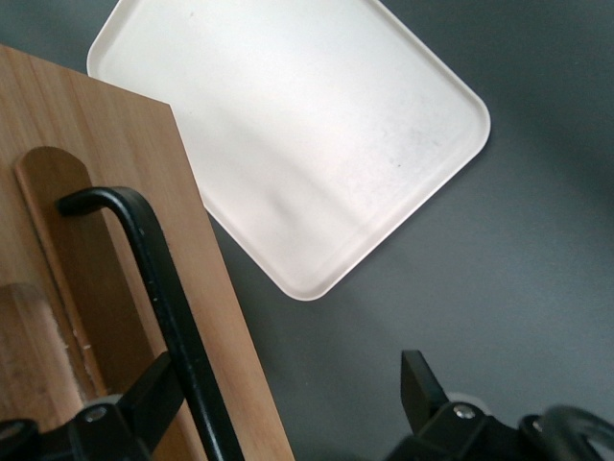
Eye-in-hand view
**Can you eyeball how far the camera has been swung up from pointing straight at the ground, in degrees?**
18

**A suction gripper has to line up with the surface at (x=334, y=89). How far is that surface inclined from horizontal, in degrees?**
0

